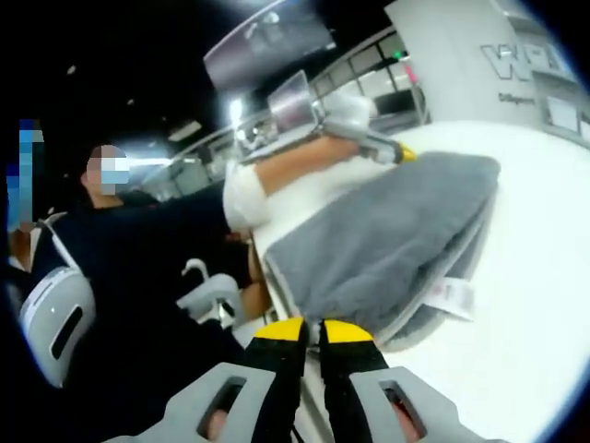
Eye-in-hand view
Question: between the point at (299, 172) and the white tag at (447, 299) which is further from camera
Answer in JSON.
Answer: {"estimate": "point at (299, 172)"}

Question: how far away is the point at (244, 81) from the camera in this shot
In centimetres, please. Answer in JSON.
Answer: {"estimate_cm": 67.8}

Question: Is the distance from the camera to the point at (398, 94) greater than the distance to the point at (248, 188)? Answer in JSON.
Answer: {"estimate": true}

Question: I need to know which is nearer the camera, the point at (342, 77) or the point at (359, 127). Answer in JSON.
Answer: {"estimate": "point at (359, 127)"}

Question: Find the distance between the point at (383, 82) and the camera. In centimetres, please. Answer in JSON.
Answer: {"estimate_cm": 289.2}

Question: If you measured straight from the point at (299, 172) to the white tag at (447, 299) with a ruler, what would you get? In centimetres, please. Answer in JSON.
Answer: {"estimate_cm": 27.7}

